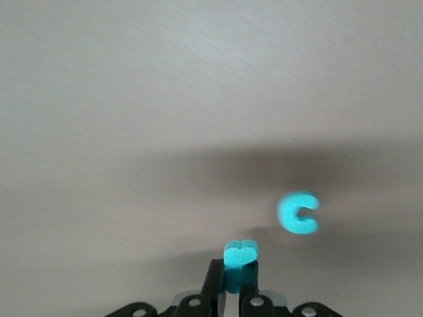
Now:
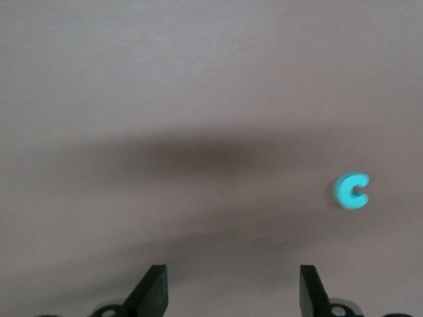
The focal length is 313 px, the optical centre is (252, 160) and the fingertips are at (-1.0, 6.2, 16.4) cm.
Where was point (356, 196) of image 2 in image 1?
[302, 220]
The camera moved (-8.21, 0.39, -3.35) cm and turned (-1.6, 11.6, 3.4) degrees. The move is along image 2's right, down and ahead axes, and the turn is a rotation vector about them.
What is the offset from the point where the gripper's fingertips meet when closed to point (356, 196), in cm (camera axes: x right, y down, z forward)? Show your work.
In image 1: (302, 220)
Lens distortion: small
Without the rotation = (302, 220) rotated by (1.6, -11.6, -3.4) degrees = (241, 209)
Disparity in x = 241 − 356 = -115 px
Pixels from centre = 241 − 252 = -11 px
Depth = (focal length × move right − pixels from centre × move ahead) / disparity = (313 × (-8.21) − (-11) × (-3.35)) / (-115) = (-2569.73 − 36.85) / (-115) = -2606.58 / (-115) = 22.7 cm
Right of the camera = (x − centre x) × depth / focal length = (356 − 252) × 22.7 / 313 = 7.5 cm
Down from the camera = (y − centre y) × depth / focal length = (196 − 160) × 22.7 / 313 = 2.6 cm
Offset = (right, down, depth) − fingertips = (7.5, 2.6, 22.7) − (-1.0, 6.2, 16.4) = (8.5, -3.6, 6.3) cm
Between the fingers? no
